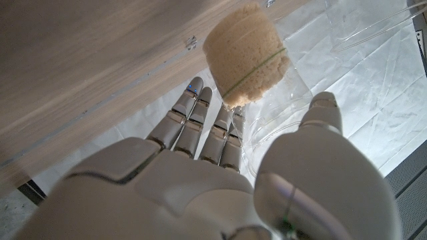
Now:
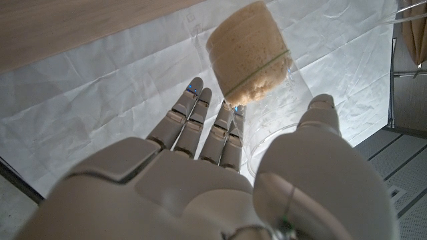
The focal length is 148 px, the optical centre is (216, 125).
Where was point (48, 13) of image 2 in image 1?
[112, 112]
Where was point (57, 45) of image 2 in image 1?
[112, 123]
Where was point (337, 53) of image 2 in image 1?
[357, 69]
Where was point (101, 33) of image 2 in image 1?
[142, 106]
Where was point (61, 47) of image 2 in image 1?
[114, 123]
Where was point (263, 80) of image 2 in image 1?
moved
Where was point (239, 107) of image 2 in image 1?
moved
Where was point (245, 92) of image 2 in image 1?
moved
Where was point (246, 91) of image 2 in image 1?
moved
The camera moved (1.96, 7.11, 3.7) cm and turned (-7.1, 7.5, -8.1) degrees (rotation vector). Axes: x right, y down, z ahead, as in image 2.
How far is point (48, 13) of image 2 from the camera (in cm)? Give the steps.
In image 1: (112, 112)
Lens distortion: small, but non-square pixels can throw off triangulation
Estimated depth ≈ 23.9 cm
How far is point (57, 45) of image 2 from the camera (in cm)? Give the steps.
In image 1: (112, 123)
Lens distortion: small, but non-square pixels can throw off triangulation
Estimated depth ≈ 34.0 cm
